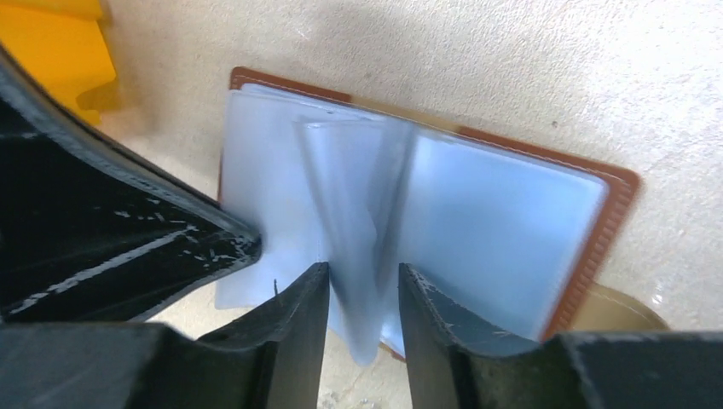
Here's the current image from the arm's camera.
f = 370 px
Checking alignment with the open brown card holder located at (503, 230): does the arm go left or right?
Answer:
right
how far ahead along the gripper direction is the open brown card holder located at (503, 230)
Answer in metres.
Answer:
0.005
